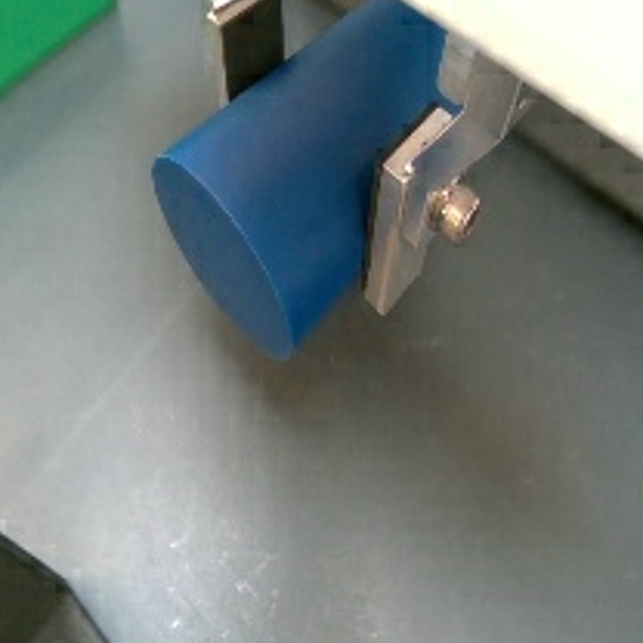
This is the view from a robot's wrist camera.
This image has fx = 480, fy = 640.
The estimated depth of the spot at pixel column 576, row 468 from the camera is 0.159 m.
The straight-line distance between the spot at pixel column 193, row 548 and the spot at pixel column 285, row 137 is 0.090 m.
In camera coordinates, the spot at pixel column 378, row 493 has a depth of 0.150 m.
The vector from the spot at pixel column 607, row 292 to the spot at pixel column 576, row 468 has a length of 0.059 m.
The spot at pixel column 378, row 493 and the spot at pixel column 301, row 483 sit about 0.024 m from each other.
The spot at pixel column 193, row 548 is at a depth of 0.138 m.
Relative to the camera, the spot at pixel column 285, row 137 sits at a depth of 0.112 m.
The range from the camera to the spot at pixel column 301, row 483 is 0.149 m.
